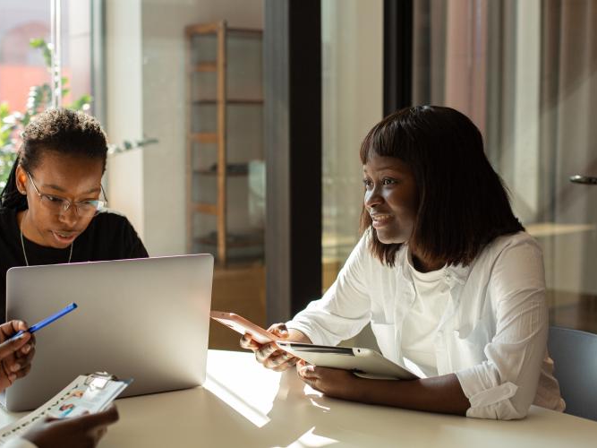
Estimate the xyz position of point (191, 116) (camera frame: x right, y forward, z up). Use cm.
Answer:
(-39, 303, 39)

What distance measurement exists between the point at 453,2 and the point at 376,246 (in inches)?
69.0

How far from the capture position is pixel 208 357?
1.94 metres

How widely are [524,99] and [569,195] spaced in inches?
16.3

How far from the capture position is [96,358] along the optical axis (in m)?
1.53

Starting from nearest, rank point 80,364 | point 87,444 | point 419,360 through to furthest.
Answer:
point 87,444
point 80,364
point 419,360

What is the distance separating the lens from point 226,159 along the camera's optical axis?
123 inches

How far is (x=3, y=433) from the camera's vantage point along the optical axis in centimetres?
136

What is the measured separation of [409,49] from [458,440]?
2319 millimetres

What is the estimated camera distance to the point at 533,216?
126 inches

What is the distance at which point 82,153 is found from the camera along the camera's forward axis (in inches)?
73.8

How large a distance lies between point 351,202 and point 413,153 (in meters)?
1.61

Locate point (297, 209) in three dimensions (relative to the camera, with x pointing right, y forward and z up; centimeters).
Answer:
(0, 305, 5)

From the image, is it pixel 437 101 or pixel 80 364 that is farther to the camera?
pixel 437 101

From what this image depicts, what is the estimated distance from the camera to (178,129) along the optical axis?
3010mm

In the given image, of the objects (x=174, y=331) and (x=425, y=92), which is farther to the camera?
(x=425, y=92)

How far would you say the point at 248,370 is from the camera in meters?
1.83

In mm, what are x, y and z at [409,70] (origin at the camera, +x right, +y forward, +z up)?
(458, 3465, 634)

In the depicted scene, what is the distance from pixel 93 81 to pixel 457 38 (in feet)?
4.81

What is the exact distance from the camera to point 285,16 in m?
2.99

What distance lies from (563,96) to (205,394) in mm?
1996

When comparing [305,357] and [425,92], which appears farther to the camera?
[425,92]

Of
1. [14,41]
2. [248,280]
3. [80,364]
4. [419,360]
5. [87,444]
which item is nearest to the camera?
[87,444]
